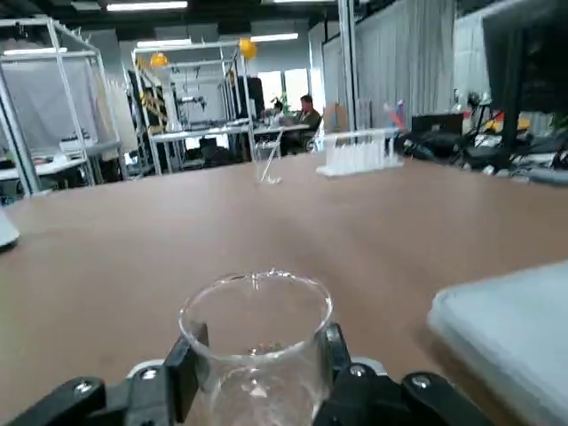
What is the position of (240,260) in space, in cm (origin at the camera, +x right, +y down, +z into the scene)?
(-5.6, 5.8, 43.7)

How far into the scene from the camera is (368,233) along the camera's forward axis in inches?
18.89

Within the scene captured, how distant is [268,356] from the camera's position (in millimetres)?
118

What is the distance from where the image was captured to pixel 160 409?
0.269ft

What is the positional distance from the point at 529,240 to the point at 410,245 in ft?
0.446

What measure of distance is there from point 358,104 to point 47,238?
41.65 inches

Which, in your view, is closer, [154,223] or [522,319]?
[522,319]

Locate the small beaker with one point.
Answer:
(256, 351)

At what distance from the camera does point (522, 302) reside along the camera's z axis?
223 millimetres

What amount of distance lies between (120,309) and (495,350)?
0.325 m

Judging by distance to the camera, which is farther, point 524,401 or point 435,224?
point 435,224

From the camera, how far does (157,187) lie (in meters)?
1.009

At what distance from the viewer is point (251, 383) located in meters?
0.120

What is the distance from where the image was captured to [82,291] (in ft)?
1.297

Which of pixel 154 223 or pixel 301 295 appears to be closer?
pixel 301 295

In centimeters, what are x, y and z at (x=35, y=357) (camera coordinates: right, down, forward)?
(-20.9, 11.9, 28.5)

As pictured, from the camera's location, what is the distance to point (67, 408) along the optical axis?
9.0 cm

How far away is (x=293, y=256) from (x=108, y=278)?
0.230 m
